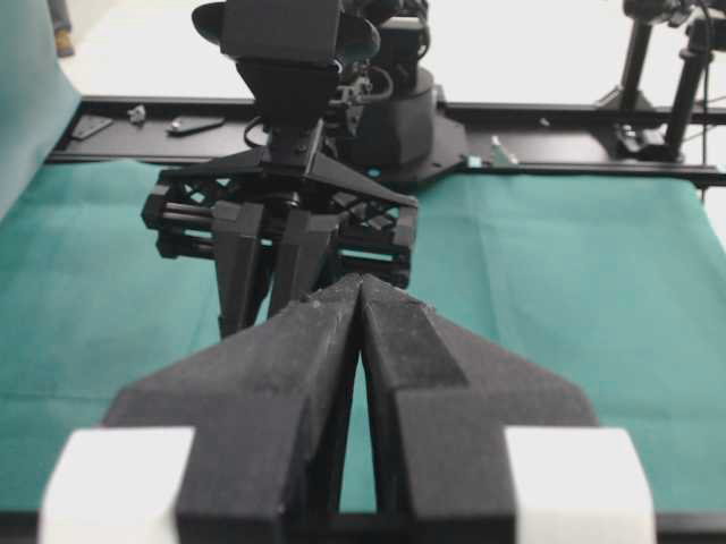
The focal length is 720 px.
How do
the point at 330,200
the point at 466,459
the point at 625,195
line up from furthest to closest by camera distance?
1. the point at 625,195
2. the point at 330,200
3. the point at 466,459

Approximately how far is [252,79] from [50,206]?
0.46 meters

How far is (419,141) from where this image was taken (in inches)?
29.12

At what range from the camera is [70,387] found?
515mm

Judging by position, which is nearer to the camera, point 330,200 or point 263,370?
point 263,370

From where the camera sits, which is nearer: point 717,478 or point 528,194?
point 717,478

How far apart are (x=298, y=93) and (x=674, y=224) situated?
488 millimetres

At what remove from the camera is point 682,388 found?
0.51 m

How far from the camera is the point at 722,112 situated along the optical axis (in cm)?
88.3

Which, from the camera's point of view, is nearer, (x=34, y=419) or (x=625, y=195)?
(x=34, y=419)

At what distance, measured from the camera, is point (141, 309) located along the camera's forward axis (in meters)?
0.58

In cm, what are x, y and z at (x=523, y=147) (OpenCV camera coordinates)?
(19.6, -13.5, 81.4)

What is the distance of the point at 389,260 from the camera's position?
1.182 ft

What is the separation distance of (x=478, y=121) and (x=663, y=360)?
0.42m

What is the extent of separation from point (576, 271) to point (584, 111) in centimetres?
32.2

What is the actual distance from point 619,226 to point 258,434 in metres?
0.68

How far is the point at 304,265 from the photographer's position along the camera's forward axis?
0.31 m

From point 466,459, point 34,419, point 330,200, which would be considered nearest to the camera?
point 466,459

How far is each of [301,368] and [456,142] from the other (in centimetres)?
73.7

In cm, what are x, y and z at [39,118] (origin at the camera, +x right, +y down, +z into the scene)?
(-32.9, -15.8, 76.2)

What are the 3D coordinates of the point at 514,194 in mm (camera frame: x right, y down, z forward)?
(166, -74, 729)

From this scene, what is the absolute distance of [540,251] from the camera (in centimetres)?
65.0

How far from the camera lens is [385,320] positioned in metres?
0.09
